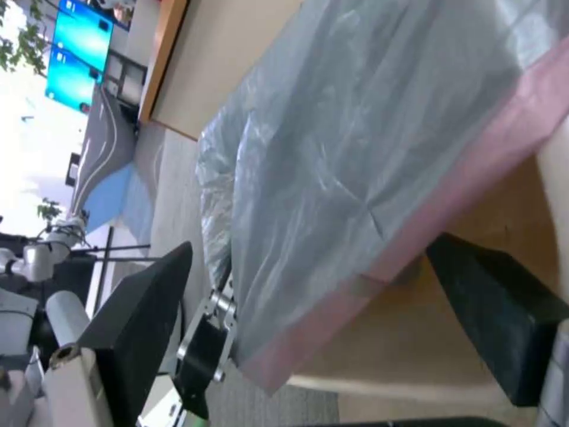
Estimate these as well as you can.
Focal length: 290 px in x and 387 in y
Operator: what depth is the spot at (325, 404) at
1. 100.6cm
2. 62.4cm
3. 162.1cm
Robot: 2
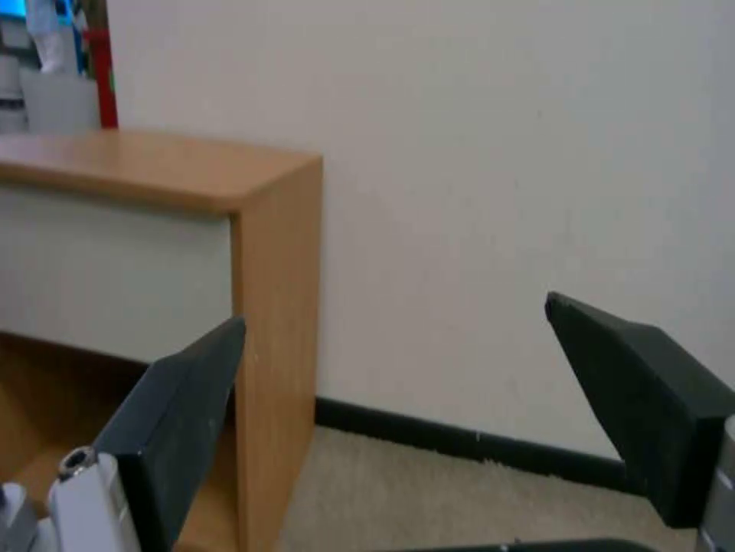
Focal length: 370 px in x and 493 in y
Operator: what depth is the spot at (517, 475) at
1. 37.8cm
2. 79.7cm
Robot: 2
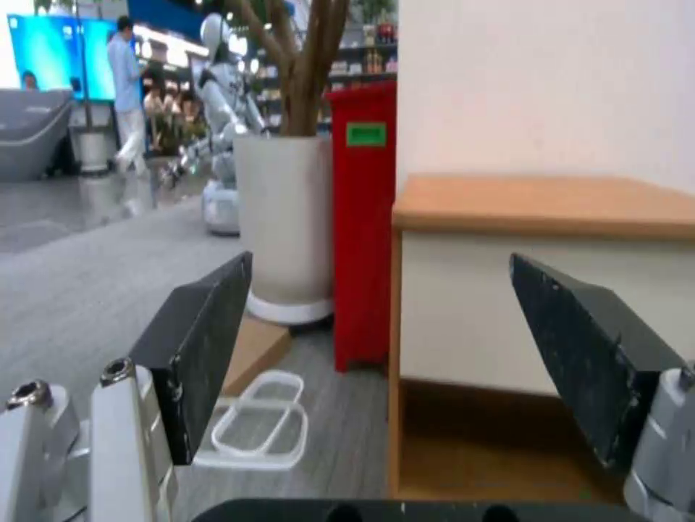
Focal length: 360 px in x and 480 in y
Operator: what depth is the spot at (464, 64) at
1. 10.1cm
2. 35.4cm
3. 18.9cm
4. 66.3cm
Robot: 4
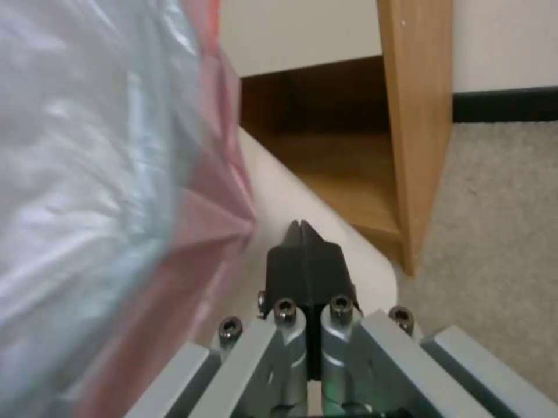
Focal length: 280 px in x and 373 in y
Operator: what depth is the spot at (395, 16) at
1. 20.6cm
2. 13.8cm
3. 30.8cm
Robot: 3
